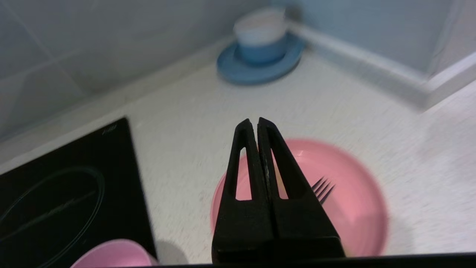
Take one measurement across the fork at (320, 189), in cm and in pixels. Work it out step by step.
Real size ≈ 2.2 cm
Endpoints: (314, 184), (328, 195)
Size in pixels = √((328 − 314)² + (195 − 184)²) = 18 px
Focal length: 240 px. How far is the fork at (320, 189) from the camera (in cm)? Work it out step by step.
Depth = focal length × real size / size in pixels = 240 × 2.2 / 18 = 29.3 cm
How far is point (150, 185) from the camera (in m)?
0.394
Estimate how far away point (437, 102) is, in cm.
38.9
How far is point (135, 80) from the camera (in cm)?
59.7
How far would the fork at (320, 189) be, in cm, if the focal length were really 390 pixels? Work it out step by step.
Depth = focal length × real size / size in pixels = 390 × 2.2 / 18 = 47.7 cm
